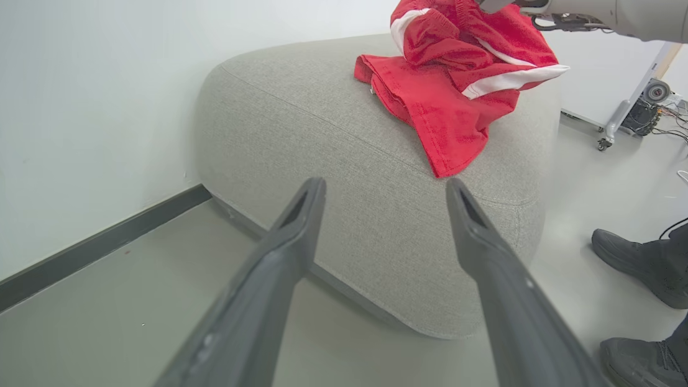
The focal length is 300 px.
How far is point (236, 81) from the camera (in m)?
0.455
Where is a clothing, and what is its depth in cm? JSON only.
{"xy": [456, 76], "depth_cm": 40.7}
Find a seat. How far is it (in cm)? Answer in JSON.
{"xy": [307, 119], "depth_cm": 41.3}
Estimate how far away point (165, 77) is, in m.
0.483
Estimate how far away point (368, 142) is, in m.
0.391
